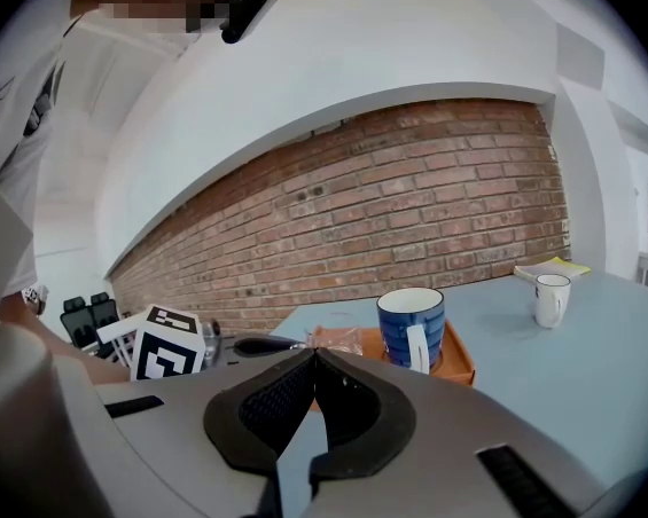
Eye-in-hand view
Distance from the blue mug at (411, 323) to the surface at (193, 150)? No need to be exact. 101 cm
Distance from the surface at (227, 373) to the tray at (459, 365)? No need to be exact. 24 cm
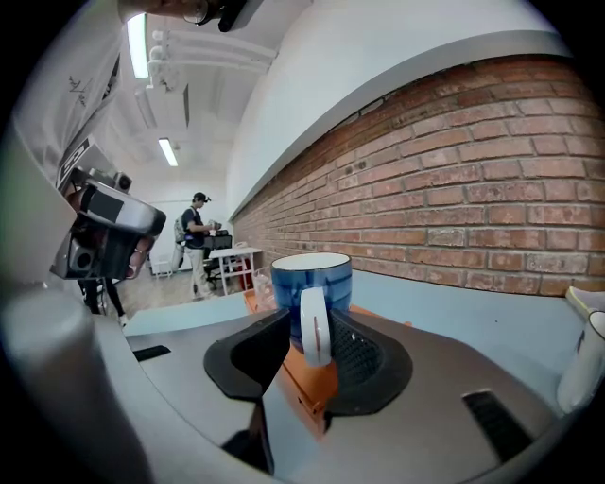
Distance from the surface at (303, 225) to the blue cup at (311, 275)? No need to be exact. 79 cm
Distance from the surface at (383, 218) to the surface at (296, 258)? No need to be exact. 44 cm
